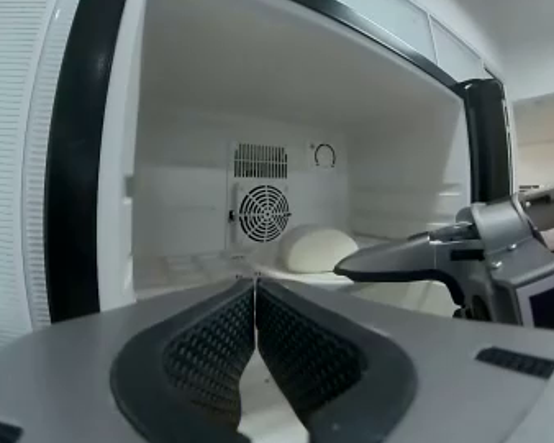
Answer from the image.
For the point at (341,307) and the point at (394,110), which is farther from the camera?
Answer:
point at (394,110)
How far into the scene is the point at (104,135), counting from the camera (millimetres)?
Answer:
76
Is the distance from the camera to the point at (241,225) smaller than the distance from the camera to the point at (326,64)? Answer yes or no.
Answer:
No
